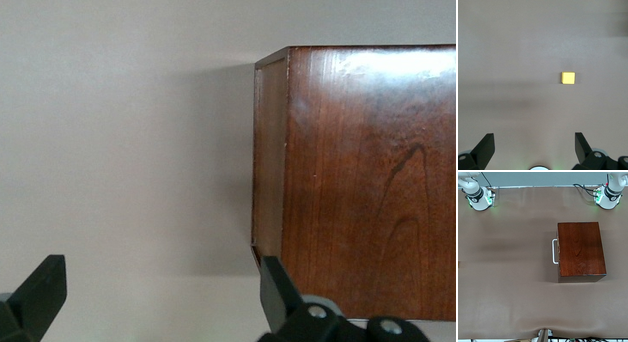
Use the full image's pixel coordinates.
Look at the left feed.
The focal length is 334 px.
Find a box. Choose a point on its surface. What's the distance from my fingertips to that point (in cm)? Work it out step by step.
Where the fingertips would meet: pixel (163, 274), depth ≈ 16.4 cm
Box: pixel (370, 179), depth ≈ 39.8 cm
Ahead = object depth − fingertip depth = 39.8 − 16.4 = 23.4 cm
Right of the fingertips ≈ 23.5 cm
Down from the fingertips ≈ -2.5 cm
Distance = √(ahead² + right² + down²) = √(23.4² + 23.5² + (-2.5)²) = 33.3 cm
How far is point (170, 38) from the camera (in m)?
0.58
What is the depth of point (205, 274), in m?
0.65
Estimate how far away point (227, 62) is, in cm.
58.4
